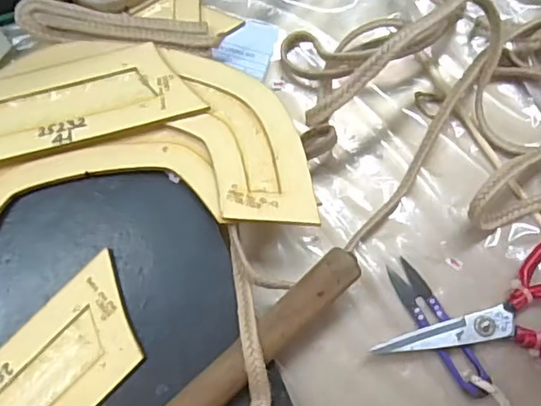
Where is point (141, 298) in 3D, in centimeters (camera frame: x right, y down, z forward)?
(-8.4, 6.2, 37.6)

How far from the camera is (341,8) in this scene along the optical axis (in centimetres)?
44.9

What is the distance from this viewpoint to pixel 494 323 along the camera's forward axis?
37.5cm

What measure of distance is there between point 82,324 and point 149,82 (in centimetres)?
17.0

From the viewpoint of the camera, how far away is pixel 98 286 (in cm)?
37.1

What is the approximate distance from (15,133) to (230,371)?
0.727 ft

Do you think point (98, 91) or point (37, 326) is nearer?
point (37, 326)

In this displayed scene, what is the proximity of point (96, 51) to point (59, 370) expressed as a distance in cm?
22.5

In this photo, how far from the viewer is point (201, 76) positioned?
406 mm

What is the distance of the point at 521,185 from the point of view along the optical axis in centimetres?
40.8

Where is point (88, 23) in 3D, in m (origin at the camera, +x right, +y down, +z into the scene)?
(-0.136, -0.135, 0.434)

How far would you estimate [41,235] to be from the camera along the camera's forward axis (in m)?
0.386

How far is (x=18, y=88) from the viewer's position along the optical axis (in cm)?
42.3

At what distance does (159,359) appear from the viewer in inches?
14.33

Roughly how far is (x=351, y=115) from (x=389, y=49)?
0.085 meters

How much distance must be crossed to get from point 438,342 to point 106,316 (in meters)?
0.216

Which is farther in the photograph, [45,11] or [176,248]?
[45,11]

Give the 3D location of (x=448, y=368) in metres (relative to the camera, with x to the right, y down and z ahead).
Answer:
(0.117, 0.109, 0.377)

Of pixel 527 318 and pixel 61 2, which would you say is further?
pixel 61 2

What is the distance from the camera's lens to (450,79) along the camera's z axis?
0.427 meters

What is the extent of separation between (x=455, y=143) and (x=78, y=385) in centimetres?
30.4
